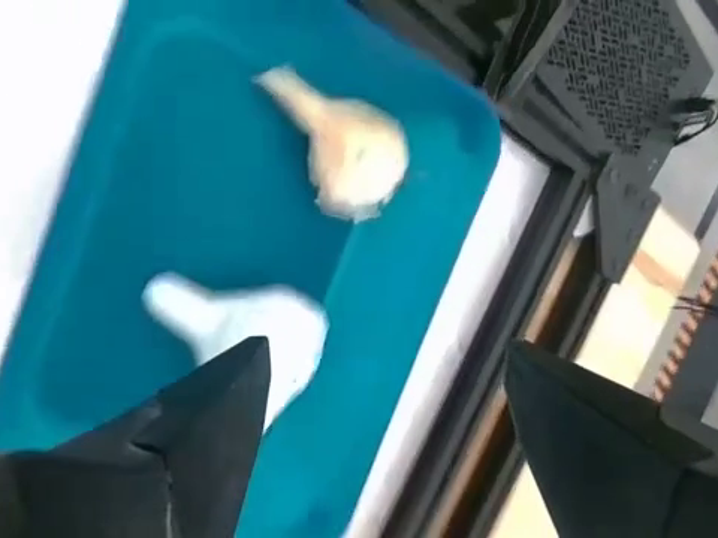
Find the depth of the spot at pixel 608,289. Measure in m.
0.298 meters
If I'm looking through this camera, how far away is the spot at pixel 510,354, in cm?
10.3 centimeters
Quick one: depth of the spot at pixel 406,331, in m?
0.188 meters
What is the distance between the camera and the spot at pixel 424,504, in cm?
27.9 centimeters
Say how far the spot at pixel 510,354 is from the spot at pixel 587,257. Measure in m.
0.215 meters
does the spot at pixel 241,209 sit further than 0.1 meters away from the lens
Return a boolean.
true
